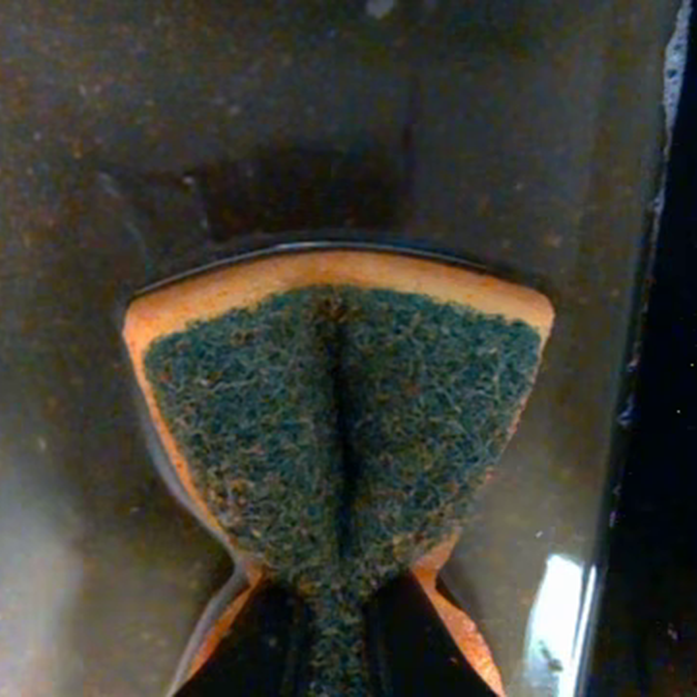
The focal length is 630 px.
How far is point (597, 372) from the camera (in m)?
0.103
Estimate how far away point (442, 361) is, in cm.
8.6
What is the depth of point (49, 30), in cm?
8.6
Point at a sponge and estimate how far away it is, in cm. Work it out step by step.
Location: (337, 364)
Edge pixels: (130, 354), (467, 512)
Size in the image = √((467 - 130)² + (512 - 354)²) = 372 px
Real size ≈ 5.1 cm
Depth = focal length · real size / size in the image = 630 · 5.1 / 372 = 8.6 cm
